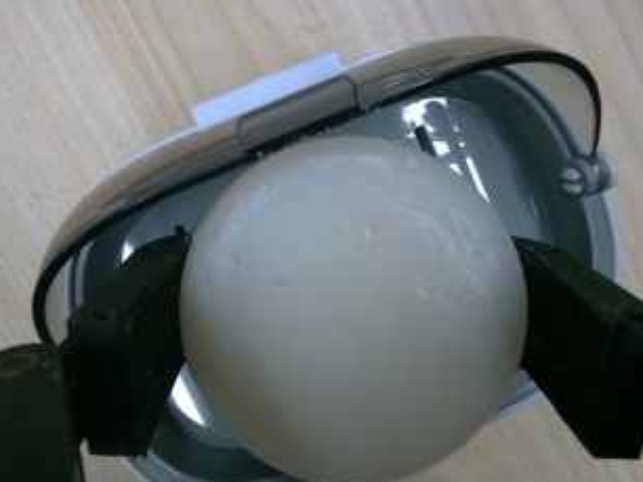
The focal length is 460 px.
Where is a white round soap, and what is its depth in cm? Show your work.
Location: (354, 293)
Endpoints: (229, 187), (474, 432)
Size in the image = sqrt((474 - 229)^2 + (432 - 187)^2) = 346 px
True size: about 6.1 cm
Depth = focal length * true size / size in the image = 460 * 6.1 / 346 = 8.1 cm
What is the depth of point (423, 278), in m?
0.076
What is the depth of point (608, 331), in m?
0.067
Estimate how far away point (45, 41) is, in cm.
13.7
